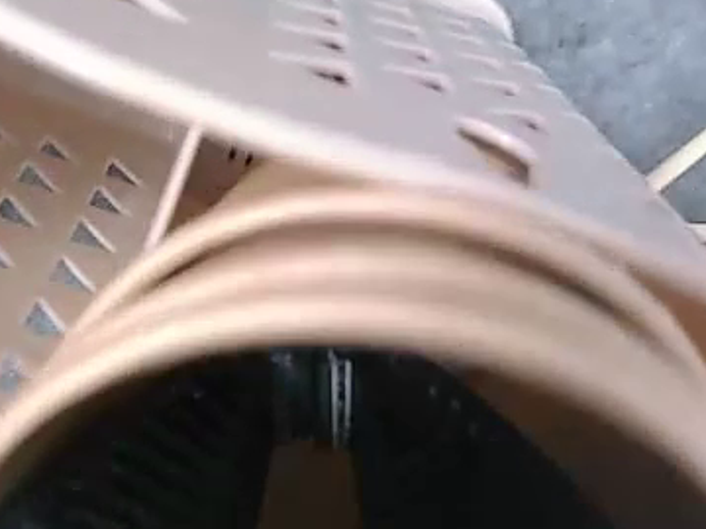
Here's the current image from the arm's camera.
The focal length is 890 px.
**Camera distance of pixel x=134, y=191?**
23.5 cm

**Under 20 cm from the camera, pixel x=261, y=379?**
yes

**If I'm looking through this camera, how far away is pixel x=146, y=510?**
9.5 cm

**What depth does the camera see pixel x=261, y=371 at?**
12.2 cm

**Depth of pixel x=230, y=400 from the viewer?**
11.5 cm

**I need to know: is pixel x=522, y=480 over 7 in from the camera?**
no

